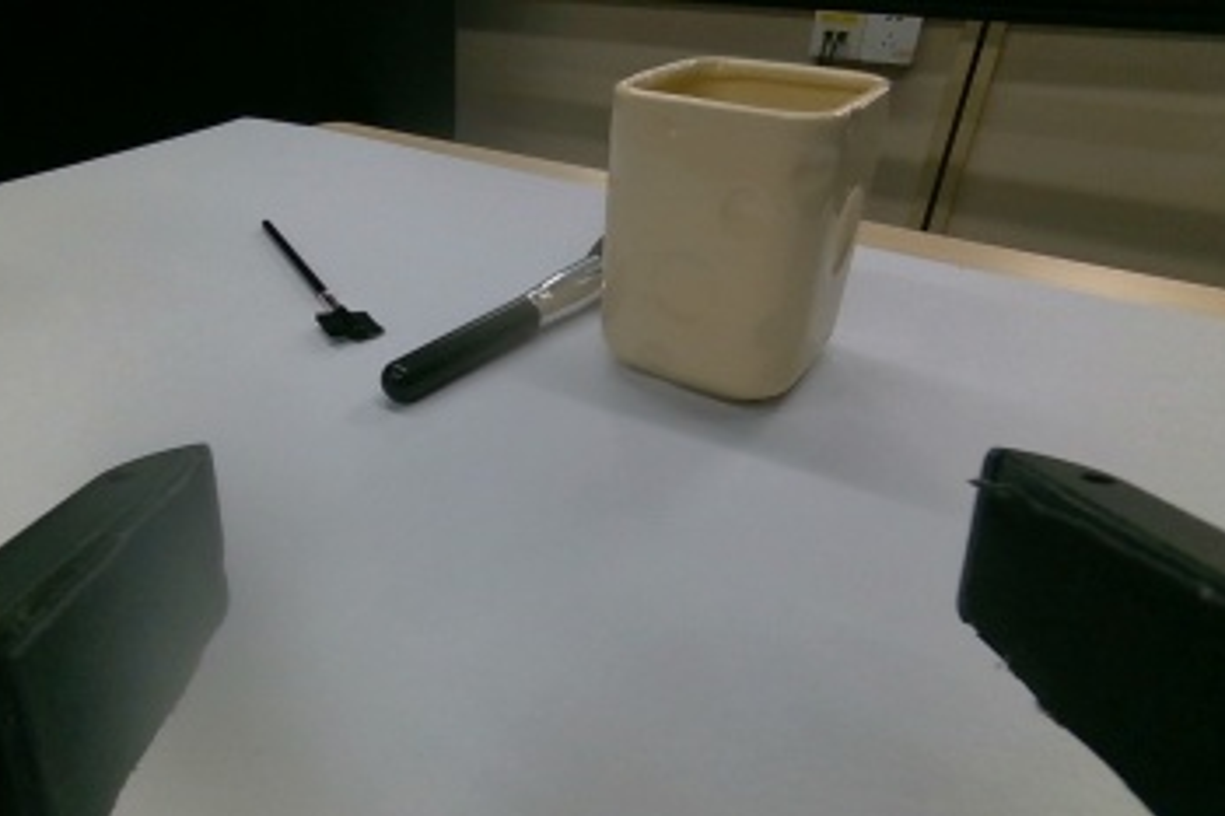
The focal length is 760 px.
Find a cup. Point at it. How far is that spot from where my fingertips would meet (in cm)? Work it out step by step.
Where the fingertips would meet: at (580, 463), depth ≈ 11.2 cm
Cup: at (747, 138), depth ≈ 23.7 cm
Forward = object depth - fingertip depth = 23.7 - 11.2 = 12.5 cm
Right of the fingertips ≈ 6.2 cm
Down from the fingertips ≈ -9.4 cm
Straight-line distance = sqrt(forward^2 + right^2 + down^2) = sqrt(12.5^2 + 6.2^2 + (-9.4)^2) = 16.8 cm
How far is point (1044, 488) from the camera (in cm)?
7.1
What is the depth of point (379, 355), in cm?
32.9
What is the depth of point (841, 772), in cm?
17.2
